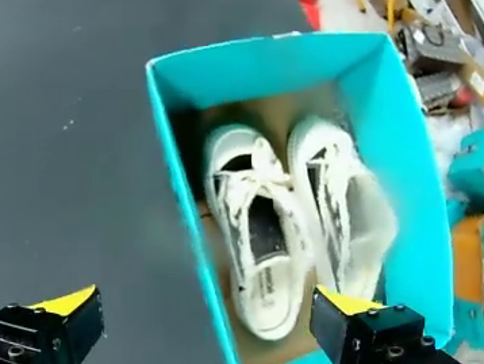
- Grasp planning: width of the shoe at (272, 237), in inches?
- Maybe 3.4 in.
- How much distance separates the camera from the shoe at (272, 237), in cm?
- Somewhere near 29.8 cm.
